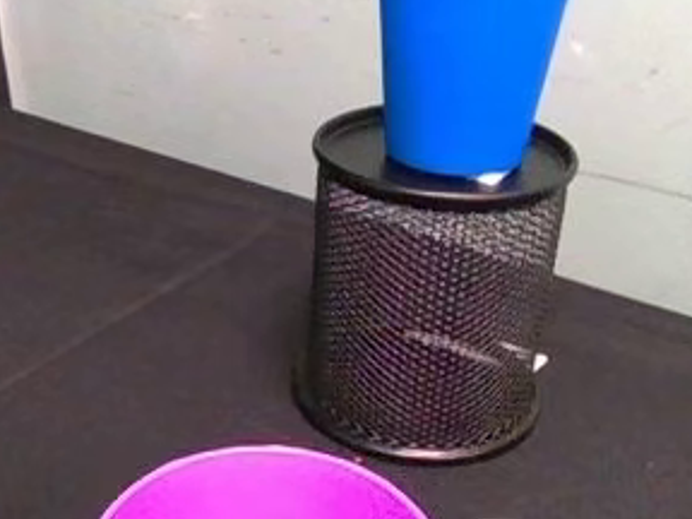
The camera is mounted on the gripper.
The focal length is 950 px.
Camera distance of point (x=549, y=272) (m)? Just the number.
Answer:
0.321
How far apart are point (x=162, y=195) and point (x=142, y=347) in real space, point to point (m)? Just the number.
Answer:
0.159
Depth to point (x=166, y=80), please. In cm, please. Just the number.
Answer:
93.3
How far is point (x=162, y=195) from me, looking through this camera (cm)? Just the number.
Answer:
51.4
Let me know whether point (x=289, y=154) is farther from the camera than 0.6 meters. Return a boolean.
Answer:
true
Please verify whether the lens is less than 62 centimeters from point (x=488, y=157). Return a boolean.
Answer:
true
